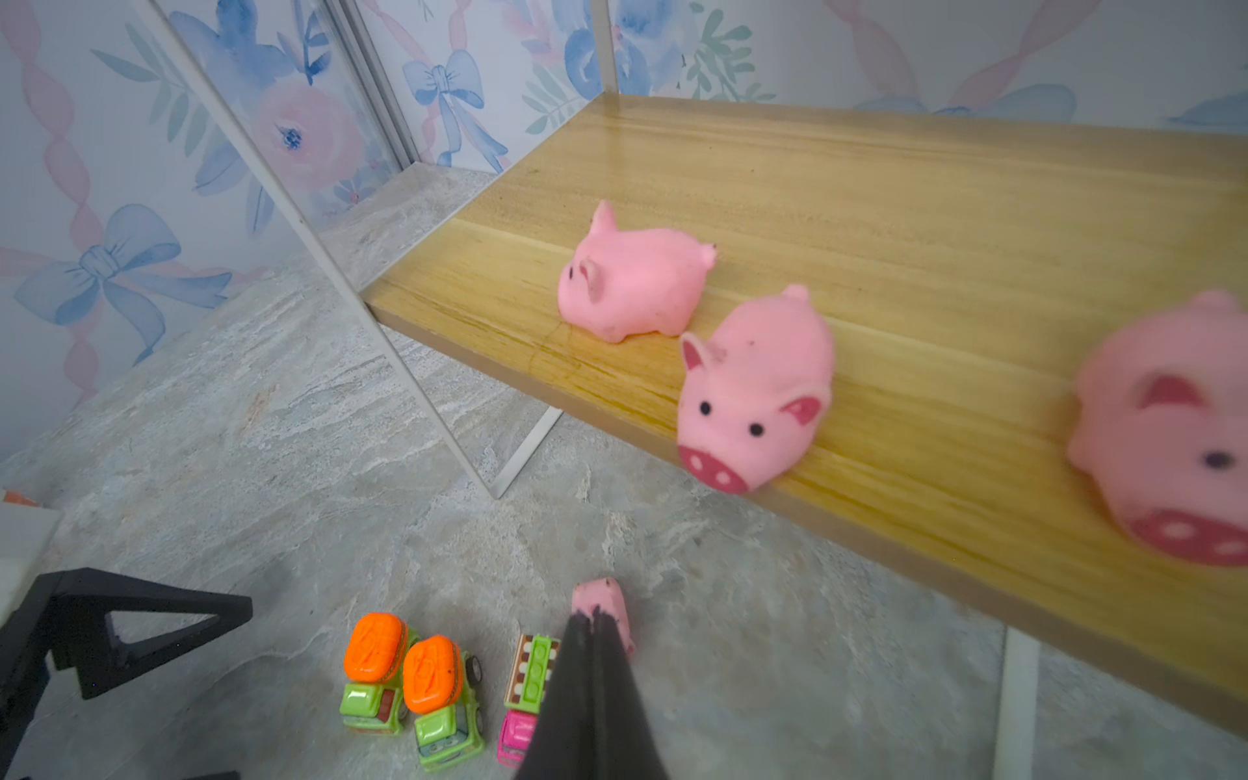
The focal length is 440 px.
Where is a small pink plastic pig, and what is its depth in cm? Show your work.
Position in the image: (756, 396)
Opposite edges: (677, 433), (833, 351)
Size in pixels = sqrt((833 - 677)^2 + (433 - 351)^2) = 176 px
Physical size ≈ 3.9 cm
Distance = focal length * physical size / size in pixels = 440 * 3.9 / 176 = 9.8 cm
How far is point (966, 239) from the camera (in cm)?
14.5
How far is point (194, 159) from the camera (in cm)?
50.9
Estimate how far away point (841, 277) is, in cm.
14.4
